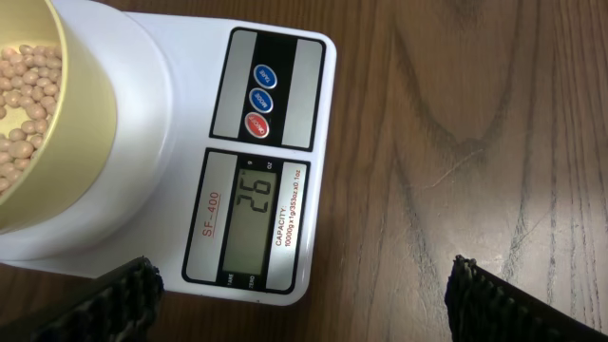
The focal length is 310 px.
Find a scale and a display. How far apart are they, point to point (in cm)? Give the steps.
Scale: pixel (199, 200), depth ≈ 15.8 cm
Display: pixel (256, 181), depth ≈ 16.1 cm
Difference across the image ≈ 3.0 cm
Depth difference = 16.1 - 15.8 = 0.3 cm
Total distance = √(difference across the image² + depth difference²) = √(3.0² + 0.3²) = 3.0 cm
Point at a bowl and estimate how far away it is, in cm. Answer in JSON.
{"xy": [60, 175], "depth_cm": 11.4}
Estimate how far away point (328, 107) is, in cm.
17.3
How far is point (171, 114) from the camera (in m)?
0.161
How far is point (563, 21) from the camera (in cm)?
18.9
